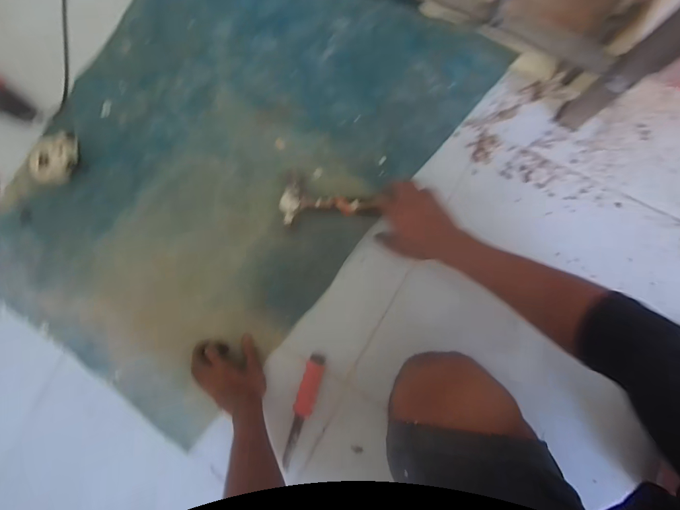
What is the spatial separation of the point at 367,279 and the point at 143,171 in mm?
471

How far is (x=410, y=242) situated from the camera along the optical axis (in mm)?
614

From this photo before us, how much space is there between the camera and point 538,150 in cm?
68.6

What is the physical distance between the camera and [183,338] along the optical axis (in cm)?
71.3

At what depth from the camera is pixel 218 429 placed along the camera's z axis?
70.3 cm

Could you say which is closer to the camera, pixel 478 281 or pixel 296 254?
pixel 478 281

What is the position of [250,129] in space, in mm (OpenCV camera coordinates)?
(-165, -229, 723)

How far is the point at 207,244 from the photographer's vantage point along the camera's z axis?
2.371 ft

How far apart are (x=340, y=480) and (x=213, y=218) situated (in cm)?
50.5

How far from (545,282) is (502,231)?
220 mm

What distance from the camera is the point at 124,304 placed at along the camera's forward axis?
0.727m

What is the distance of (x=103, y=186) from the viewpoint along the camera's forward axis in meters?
0.742

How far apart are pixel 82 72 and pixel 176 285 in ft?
1.528

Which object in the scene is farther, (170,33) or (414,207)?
(170,33)

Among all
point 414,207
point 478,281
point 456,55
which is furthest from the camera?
point 456,55

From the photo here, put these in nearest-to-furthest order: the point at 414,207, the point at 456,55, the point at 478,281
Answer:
the point at 478,281
the point at 414,207
the point at 456,55

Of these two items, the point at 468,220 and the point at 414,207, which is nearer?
the point at 414,207

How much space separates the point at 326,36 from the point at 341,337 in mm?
536

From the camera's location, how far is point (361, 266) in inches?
26.98

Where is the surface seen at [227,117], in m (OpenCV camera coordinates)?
(-0.208, -0.254, 0.724)

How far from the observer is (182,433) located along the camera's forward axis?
69.7 cm

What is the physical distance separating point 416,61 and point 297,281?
436 mm

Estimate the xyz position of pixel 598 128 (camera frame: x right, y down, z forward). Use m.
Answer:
(0.428, -0.211, 0.687)
